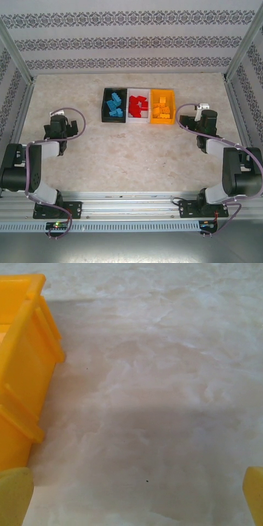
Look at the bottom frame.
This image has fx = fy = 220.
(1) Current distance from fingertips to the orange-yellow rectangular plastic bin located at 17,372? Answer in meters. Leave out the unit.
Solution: 0.114
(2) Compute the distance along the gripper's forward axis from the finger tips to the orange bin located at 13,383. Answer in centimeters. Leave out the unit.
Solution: 6.6
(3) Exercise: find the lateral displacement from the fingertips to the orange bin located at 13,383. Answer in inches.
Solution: left 3.3
